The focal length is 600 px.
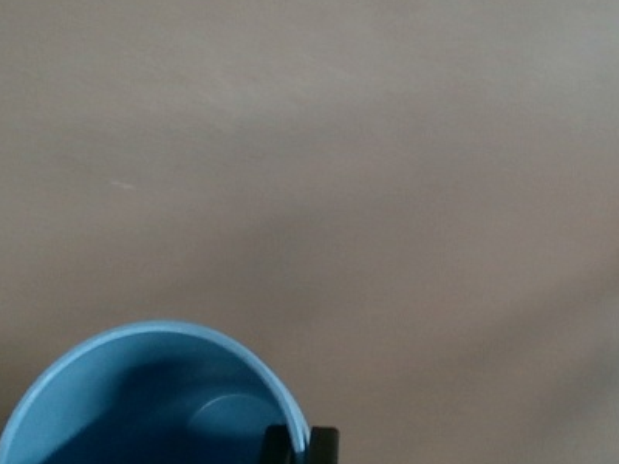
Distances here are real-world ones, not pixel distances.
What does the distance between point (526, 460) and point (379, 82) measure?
0.37 metres

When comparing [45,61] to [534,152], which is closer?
[45,61]

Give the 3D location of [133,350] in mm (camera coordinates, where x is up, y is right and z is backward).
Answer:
(-32, -47, -162)

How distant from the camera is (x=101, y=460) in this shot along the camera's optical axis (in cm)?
16.7

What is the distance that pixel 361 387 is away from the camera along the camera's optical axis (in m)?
0.42

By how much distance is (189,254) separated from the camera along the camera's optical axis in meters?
0.34

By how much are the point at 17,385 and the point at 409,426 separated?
0.28 metres

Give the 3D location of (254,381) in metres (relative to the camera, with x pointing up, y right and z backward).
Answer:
(-0.054, -0.020, -0.216)

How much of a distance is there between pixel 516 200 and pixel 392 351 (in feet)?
0.57

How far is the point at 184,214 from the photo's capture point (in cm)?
34.0

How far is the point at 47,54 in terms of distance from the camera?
29.7 centimetres

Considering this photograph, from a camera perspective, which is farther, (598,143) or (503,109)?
(598,143)

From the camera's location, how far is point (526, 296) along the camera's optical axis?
1.697ft

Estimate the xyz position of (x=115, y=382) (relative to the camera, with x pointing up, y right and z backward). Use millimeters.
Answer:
(-42, -54, -168)

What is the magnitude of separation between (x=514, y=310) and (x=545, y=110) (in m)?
0.17

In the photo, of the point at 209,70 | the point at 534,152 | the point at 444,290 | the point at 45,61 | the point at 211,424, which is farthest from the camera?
the point at 534,152

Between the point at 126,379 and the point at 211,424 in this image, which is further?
the point at 211,424

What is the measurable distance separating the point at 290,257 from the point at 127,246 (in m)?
0.10

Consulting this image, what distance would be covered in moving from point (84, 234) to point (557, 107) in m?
0.41

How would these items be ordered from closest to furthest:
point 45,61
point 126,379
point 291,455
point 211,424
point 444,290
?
point 291,455 < point 126,379 < point 211,424 < point 45,61 < point 444,290

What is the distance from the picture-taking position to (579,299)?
1.845ft

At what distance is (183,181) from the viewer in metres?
0.34

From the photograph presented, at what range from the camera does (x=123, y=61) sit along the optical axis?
12.47 inches
